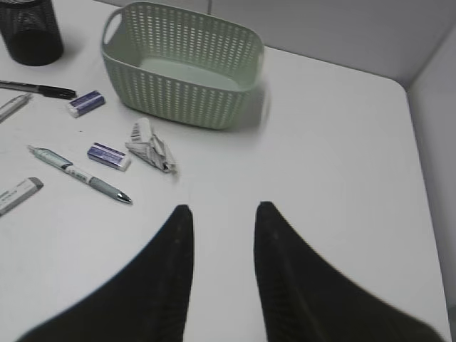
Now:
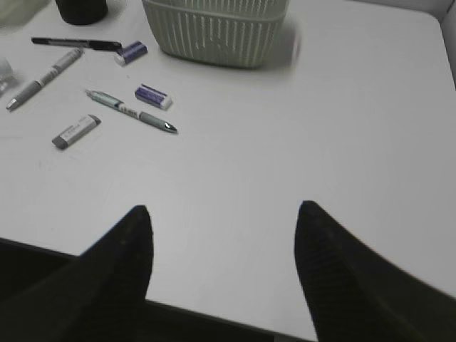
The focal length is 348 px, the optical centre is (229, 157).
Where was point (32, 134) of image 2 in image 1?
out of view
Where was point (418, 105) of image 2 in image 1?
[383, 183]
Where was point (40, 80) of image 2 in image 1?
out of view
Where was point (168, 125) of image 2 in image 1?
[121, 195]
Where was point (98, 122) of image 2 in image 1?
[40, 186]
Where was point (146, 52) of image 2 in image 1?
[104, 103]
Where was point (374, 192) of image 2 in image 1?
hidden
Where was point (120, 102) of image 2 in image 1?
[69, 164]
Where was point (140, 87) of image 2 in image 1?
[93, 146]
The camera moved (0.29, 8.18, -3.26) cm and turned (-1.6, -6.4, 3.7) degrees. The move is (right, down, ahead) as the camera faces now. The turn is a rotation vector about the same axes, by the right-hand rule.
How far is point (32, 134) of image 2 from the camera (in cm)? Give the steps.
Match in image 1: out of view, so can't triangulate
Depth ≈ 45.1 cm
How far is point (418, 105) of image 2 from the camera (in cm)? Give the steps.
Match in image 1: (383, 183)
Lens distortion: small
Without the rotation = (383, 183) rotated by (1.6, 6.4, -3.7) degrees = (433, 163)
Parallax in y = 163 - 105 = 58 px
Pixels from centre = 163 - 157 = 6 px
Depth = (focal length × move down - pixels from centre × move ahead) / parallax = (348 × 8.18 - 6 × (-3.26)) / 58 = (2846.64 - (-19.56)) / 58 = 2866.2 / 58 = 49.4 cm
